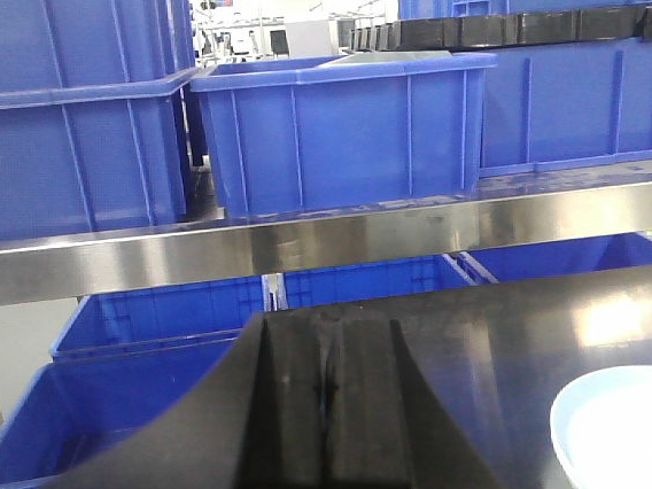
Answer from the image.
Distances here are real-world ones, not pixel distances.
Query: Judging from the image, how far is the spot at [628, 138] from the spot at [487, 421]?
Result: 21.1 inches
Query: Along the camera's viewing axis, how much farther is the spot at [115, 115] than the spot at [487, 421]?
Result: 5.7 inches
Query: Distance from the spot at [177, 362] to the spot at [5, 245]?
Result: 21.4 inches
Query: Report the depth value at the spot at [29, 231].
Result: 24.5 inches
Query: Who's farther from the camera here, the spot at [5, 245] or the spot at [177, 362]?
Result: the spot at [177, 362]
